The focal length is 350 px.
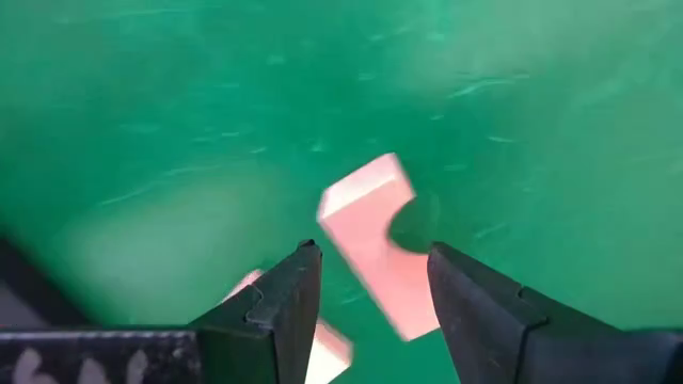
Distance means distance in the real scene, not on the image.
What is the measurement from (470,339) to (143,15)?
14.4cm

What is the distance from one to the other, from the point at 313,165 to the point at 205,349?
4.20 inches

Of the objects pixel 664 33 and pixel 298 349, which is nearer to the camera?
pixel 298 349

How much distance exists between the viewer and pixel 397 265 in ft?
0.417

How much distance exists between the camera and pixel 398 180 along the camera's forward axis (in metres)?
0.114

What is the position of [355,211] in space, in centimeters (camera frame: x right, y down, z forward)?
(0.4, 0.6, 11.8)

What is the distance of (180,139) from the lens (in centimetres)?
13.5

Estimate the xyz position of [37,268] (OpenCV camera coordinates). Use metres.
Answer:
(-0.140, 0.034, 0.156)

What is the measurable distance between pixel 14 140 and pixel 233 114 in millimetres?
89

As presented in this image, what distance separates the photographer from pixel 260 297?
0.068 m

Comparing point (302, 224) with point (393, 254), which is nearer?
point (393, 254)

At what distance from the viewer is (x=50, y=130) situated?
0.442ft

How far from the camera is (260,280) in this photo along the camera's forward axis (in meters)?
0.077

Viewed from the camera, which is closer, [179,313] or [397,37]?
[397,37]

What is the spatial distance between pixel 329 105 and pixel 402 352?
12.7cm

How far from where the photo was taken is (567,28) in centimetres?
12.0

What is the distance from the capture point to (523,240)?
0.150 meters

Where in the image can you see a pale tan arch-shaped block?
[374,240]
